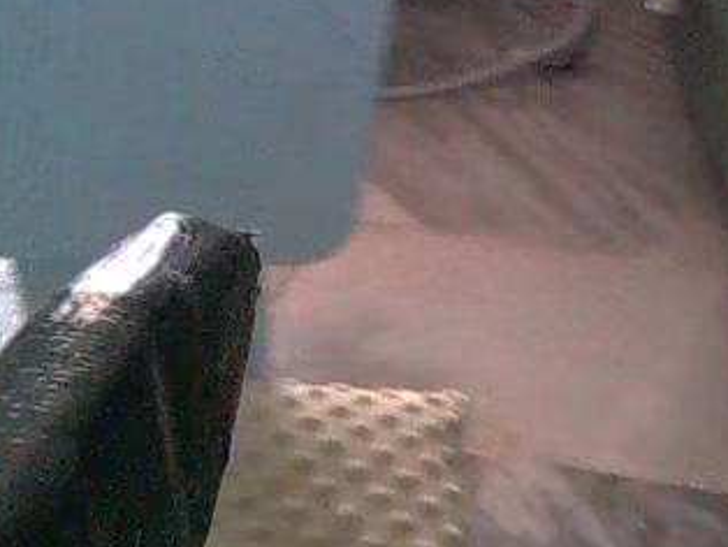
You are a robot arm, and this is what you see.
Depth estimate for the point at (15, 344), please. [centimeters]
7.5
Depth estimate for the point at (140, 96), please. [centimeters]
49.6
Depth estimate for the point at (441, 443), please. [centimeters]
55.5
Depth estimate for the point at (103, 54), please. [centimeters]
48.4
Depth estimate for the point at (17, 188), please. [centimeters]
53.1
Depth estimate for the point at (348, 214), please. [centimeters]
53.0
